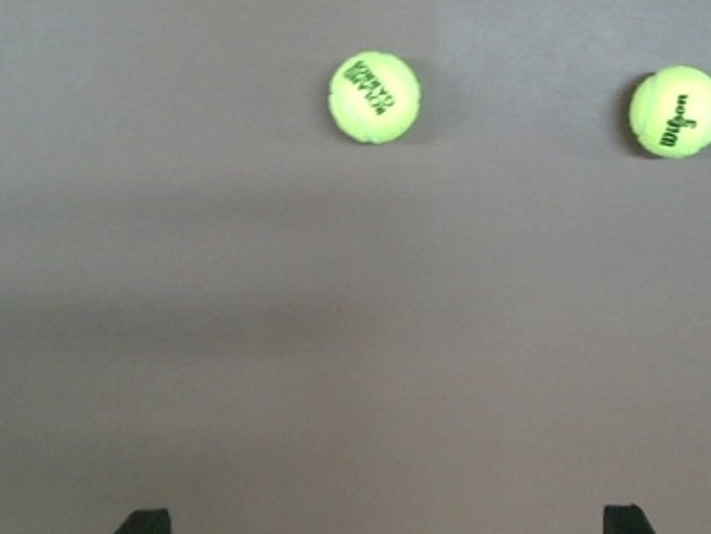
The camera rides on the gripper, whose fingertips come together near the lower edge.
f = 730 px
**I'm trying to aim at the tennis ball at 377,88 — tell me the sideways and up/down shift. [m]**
0.029 m left, 0.136 m up

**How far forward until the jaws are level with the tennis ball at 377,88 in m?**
approx. 0.388 m

